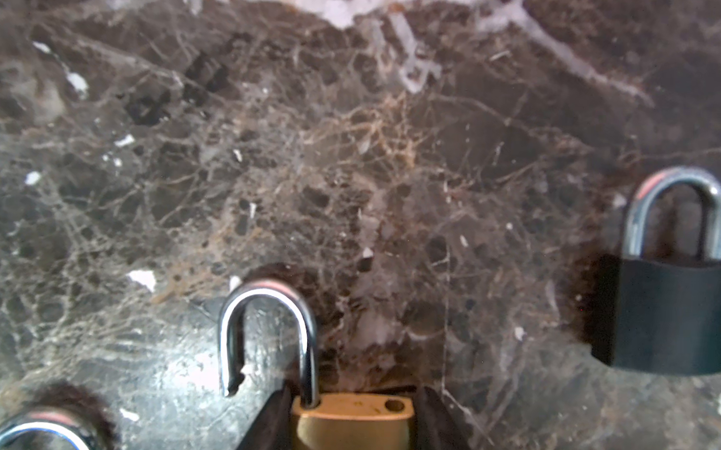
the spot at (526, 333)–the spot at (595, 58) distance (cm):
7.5
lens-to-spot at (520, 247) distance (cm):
9.5
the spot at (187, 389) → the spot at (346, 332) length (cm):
5.1
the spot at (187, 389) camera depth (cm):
9.6
